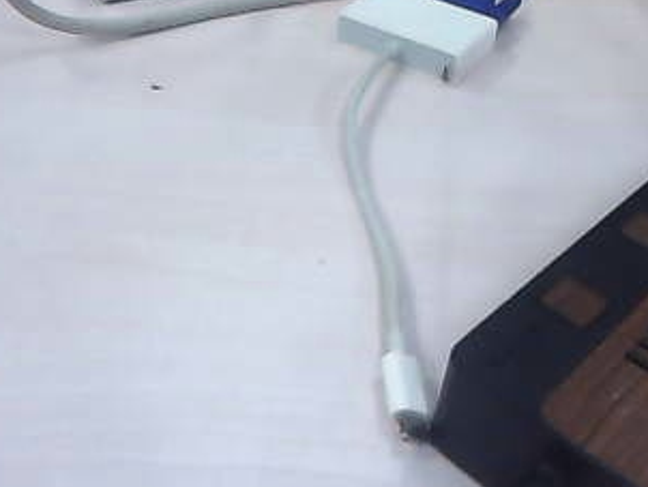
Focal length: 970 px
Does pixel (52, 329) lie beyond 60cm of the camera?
No.
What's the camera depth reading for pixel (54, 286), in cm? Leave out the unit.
29.6
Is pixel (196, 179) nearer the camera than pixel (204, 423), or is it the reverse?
pixel (204, 423)
